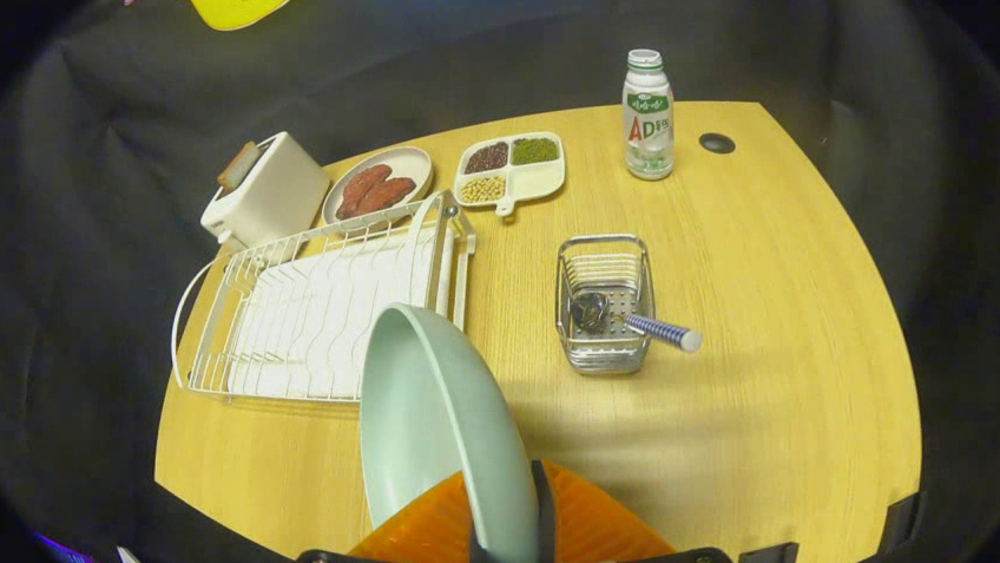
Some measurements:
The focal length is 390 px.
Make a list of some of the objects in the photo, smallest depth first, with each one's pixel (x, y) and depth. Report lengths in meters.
- white plastic bottle: [647, 96]; 0.323 m
- metal wire basket: [617, 266]; 0.341 m
- blue handled spoon: [589, 311]; 0.354 m
- white dish rack: [293, 316]; 0.468 m
- white divided plate: [535, 181]; 0.475 m
- white toaster: [283, 190]; 0.496 m
- brown sausage: [386, 194]; 0.529 m
- white divided plate: [415, 164]; 0.560 m

